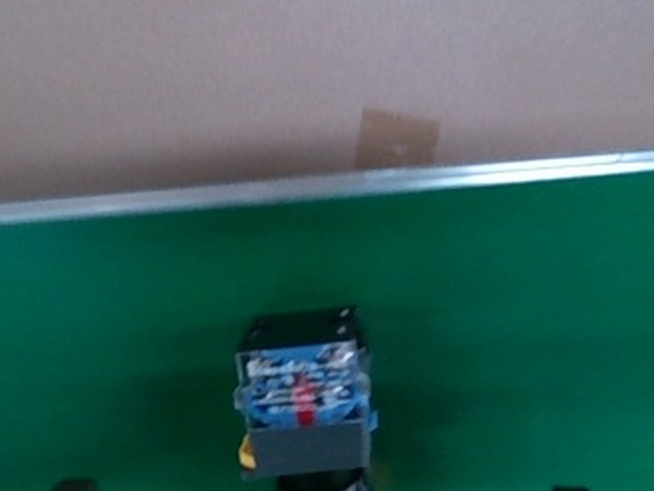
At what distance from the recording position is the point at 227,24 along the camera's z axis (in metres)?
0.278

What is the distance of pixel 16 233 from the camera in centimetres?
22.7

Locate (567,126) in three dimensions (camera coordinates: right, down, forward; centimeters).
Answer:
(8.9, -4.4, 27.9)

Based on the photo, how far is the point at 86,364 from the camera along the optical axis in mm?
237

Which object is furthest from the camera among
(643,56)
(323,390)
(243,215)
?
(643,56)

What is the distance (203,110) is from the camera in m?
0.286

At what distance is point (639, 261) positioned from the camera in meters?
0.220

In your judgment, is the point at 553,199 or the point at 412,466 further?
the point at 412,466

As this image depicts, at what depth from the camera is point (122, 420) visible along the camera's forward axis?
0.790 ft

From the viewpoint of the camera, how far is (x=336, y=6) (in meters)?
0.273

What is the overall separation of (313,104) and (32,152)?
0.350 ft

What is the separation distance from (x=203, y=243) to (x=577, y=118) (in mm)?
146

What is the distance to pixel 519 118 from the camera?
0.917 feet

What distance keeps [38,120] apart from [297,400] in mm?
161

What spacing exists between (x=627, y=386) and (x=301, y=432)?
10.3cm

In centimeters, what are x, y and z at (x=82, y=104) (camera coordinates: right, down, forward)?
(-9.0, -5.2, 28.9)

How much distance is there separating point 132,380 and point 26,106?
11.8 cm

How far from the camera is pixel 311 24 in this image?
275 millimetres

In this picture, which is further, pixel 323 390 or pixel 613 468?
pixel 613 468

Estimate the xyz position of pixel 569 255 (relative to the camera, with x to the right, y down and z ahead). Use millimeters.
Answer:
(71, 3, 221)

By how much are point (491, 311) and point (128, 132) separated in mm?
152

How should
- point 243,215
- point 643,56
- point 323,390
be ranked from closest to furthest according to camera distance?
point 323,390
point 243,215
point 643,56

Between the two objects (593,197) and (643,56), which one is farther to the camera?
(643,56)
